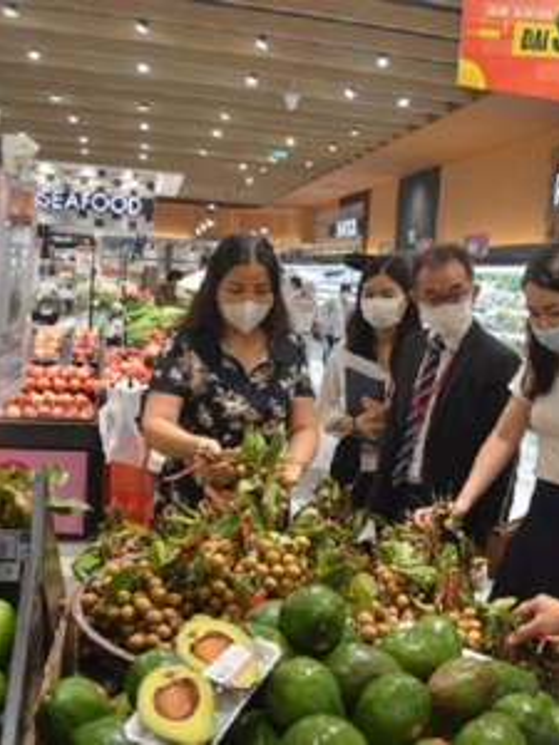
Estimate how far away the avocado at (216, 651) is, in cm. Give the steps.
Edges: (181, 627), (259, 677)
Physical size ≈ 11.4 cm
Apparent size = √((259 − 181)² + (677 − 627)²) = 93 px
Focal length ≈ 910 px
Depth = focal length × physical size ÷ apparent size = 910 × 11.4 ÷ 93 = 111.5 cm
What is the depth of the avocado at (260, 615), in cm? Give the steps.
Edges: (244, 618), (279, 618)
Physical size ≈ 5.1 cm
Apparent size = 279 − 244 = 35 px
Depth = focal length × physical size ÷ apparent size = 910 × 5.1 ÷ 35 = 132.6 cm
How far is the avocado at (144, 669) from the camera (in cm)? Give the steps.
Edges: (126, 697), (175, 652)
Physical size ≈ 8.1 cm
Apparent size = √((175 − 126)² + (697 − 652)²) = 67 px
Depth = focal length × physical size ÷ apparent size = 910 × 8.1 ÷ 67 = 110.0 cm
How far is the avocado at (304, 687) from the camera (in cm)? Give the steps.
Edges: (263, 699), (339, 685)
Physical size ≈ 9.4 cm
Apparent size = √((339 − 263)² + (699 − 685)²) = 77 px
Depth = focal length × physical size ÷ apparent size = 910 × 9.4 ÷ 77 = 111.1 cm
